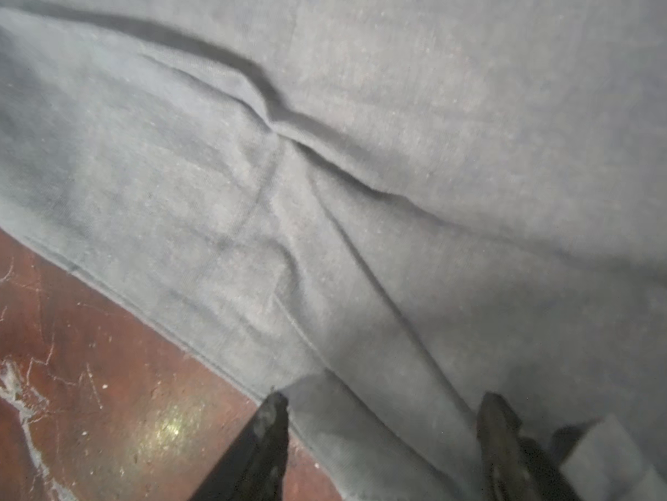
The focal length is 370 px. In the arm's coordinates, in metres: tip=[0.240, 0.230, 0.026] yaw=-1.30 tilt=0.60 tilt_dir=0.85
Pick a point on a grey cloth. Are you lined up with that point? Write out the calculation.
Grey cloth: at (442, 132)
Going straight down, the gripper lands at: (395, 378)
Offset right in the image ≈ 0.016 m
Offset up in the image ≈ 0.068 m
Image right, in the arm's axes = (cos(yaw), sin(yaw)) = (cos(-1.30), sin(-1.30)) = (0.267, -0.964)
Image up, in the arm's axes = (-sin(yaw), cos(yaw)) = (0.964, 0.267)
Move = offset right × image right + offset up × image up = 0.016 × (0.267, -0.964) + 0.068 × (0.964, 0.267) = (0.070, 0.003) m
Target = tip + move = (0.240, 0.230) + (0.070, 0.003) = (0.310, 0.233) m
Distance to move = √(0.070² + 0.003²) = 0.070 m
Lined up (within 0.02 m)? 0.070 ≥ 0.02, so no
